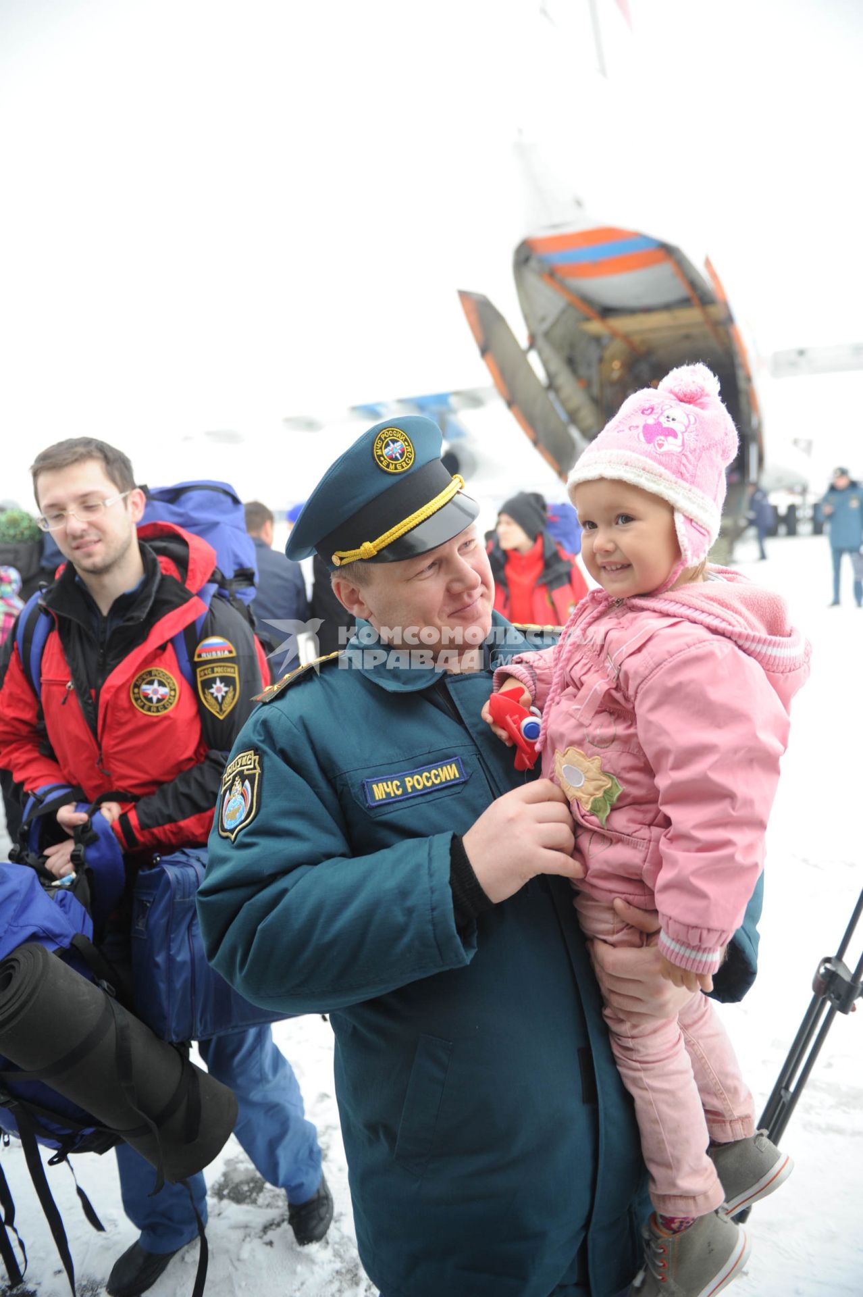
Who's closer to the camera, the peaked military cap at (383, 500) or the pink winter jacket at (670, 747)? The pink winter jacket
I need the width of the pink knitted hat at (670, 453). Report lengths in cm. 19.2 cm
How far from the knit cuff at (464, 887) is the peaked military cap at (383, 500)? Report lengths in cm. 44.0 cm
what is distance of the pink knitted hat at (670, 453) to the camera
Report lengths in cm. 92.2 cm
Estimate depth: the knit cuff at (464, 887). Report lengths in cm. 86.1 cm
